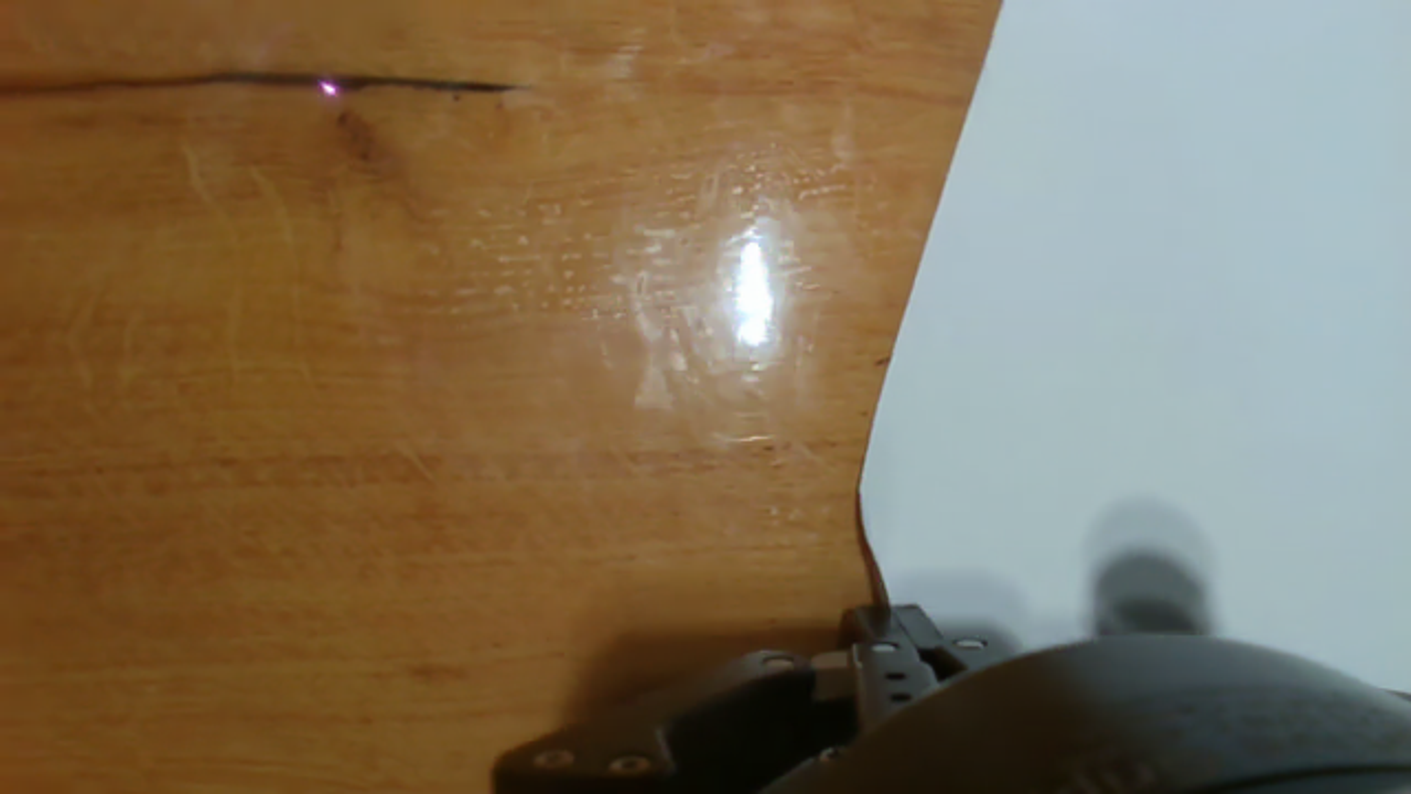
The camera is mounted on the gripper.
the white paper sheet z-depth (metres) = 0.225
